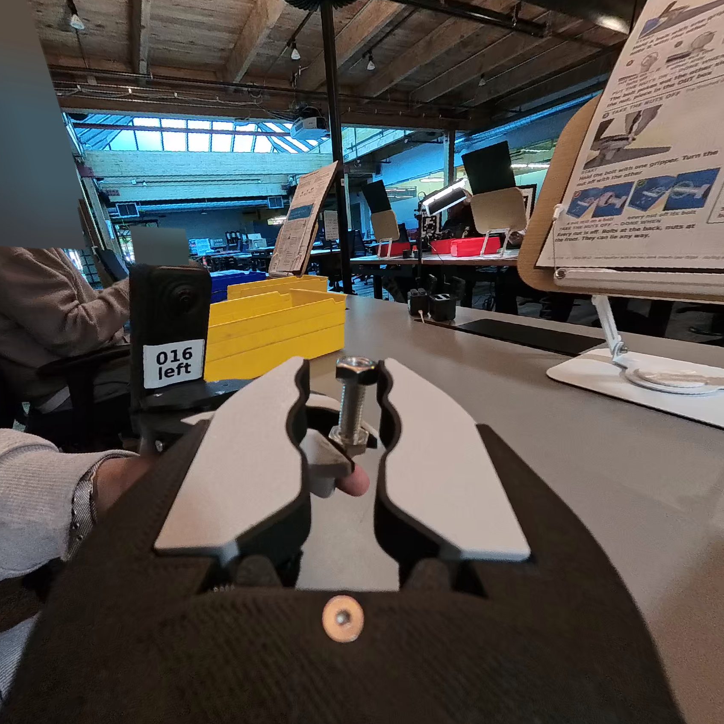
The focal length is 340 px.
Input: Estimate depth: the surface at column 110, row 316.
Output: 886 mm
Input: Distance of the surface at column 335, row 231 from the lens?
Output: 4065 mm
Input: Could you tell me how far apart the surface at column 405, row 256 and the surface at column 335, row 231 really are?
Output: 1517 mm
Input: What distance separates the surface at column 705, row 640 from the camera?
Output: 175 mm
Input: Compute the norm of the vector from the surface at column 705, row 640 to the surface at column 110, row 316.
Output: 1131 mm
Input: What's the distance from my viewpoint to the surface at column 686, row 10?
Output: 401 mm
